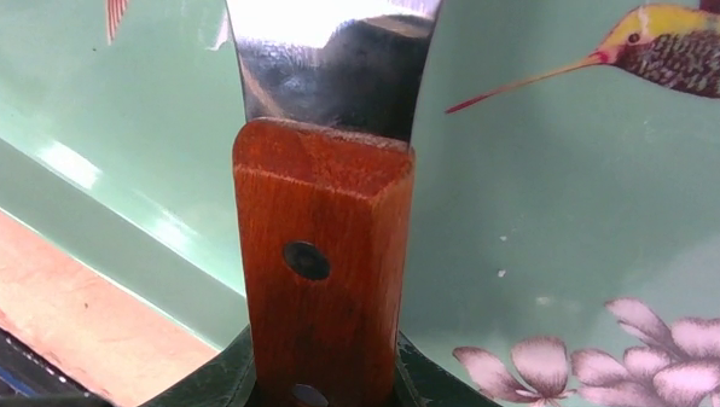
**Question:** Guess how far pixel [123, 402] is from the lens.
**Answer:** 29cm

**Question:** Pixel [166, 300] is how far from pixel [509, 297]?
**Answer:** 10cm

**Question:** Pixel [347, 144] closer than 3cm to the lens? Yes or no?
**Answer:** No

